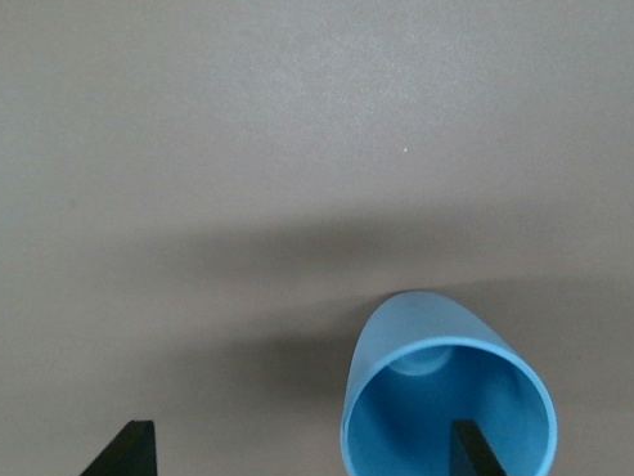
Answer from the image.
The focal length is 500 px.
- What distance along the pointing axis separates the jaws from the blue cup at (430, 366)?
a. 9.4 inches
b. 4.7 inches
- b.
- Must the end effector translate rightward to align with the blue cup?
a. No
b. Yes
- b.
